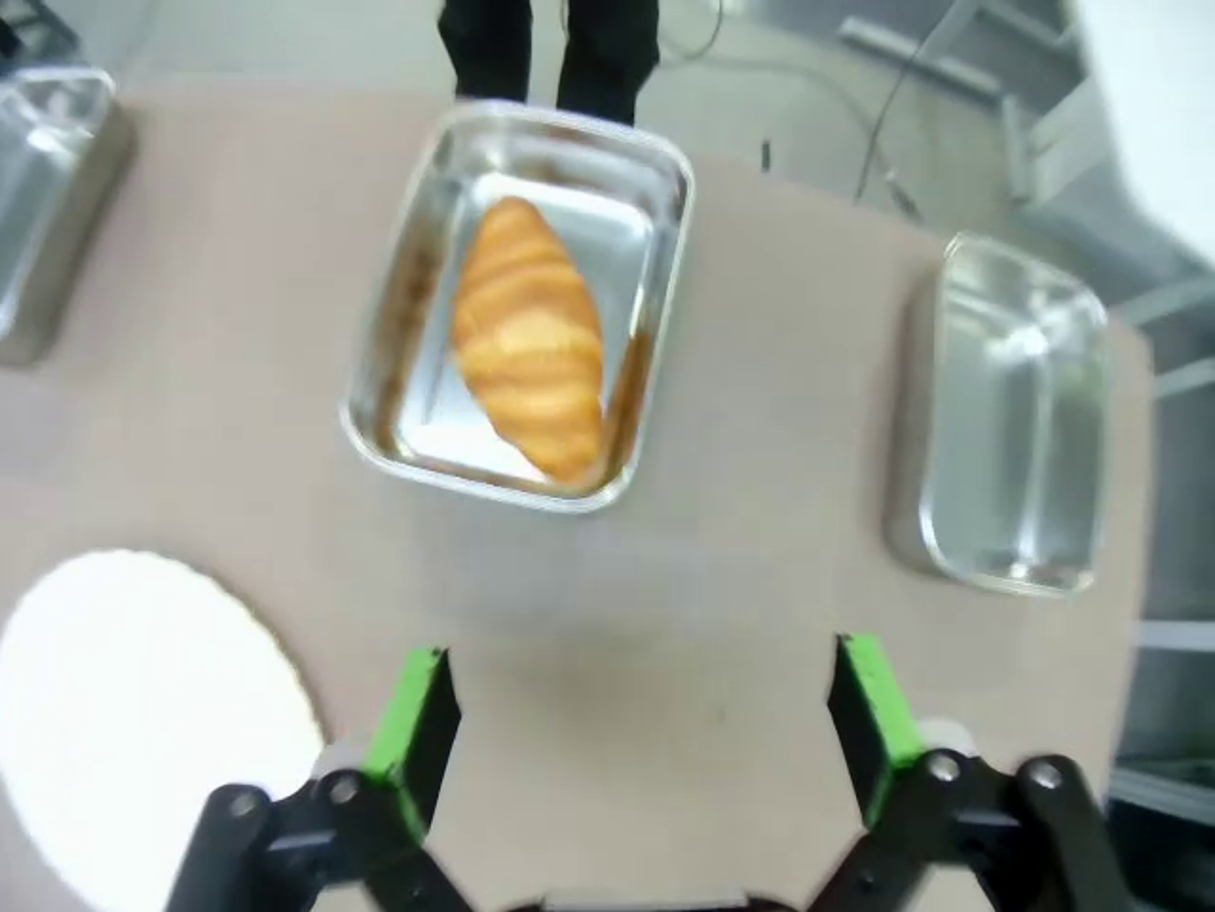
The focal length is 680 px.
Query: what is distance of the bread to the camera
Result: 293 mm.
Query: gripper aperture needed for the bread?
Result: 69 mm.
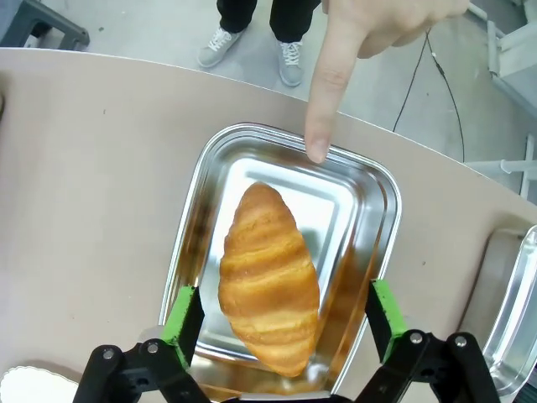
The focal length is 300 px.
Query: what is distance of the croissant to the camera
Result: 185 mm.
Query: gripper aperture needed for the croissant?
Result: 64 mm.
